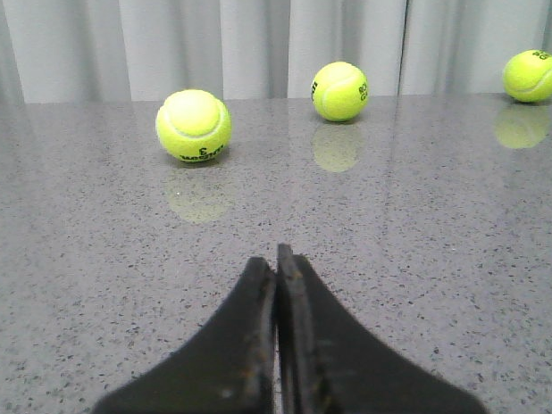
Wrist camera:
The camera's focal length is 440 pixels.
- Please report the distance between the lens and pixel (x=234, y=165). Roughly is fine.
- 42 centimetres.
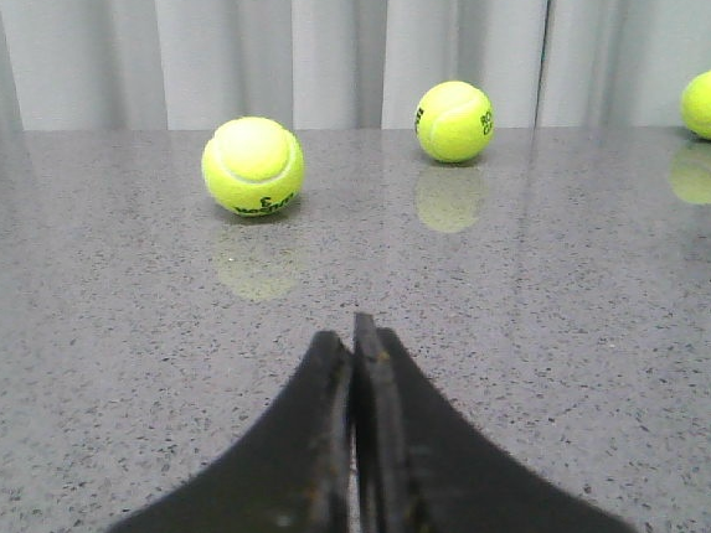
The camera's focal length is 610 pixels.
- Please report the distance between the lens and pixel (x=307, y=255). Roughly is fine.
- 37 centimetres.
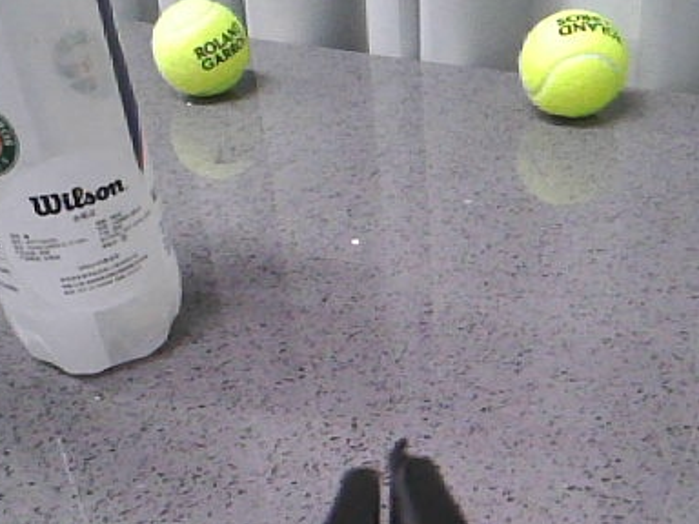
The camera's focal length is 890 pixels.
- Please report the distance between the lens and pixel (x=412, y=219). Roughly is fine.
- 49 centimetres.
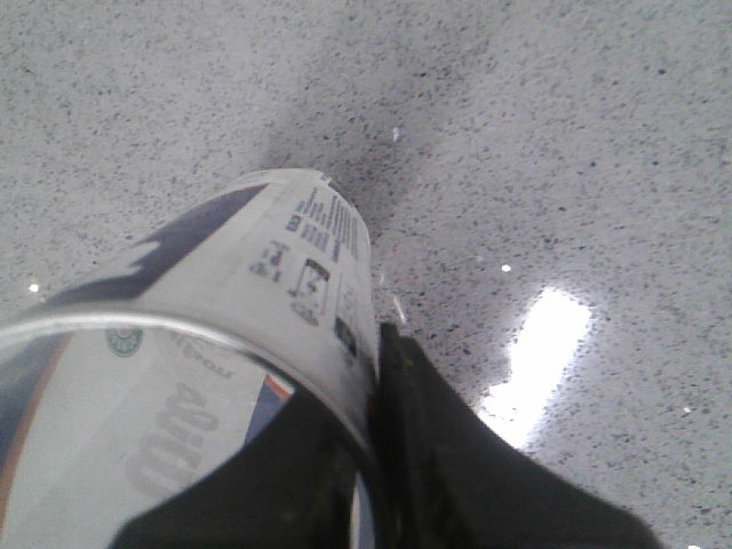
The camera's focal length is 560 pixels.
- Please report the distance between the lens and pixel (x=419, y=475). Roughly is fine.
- 7 centimetres.
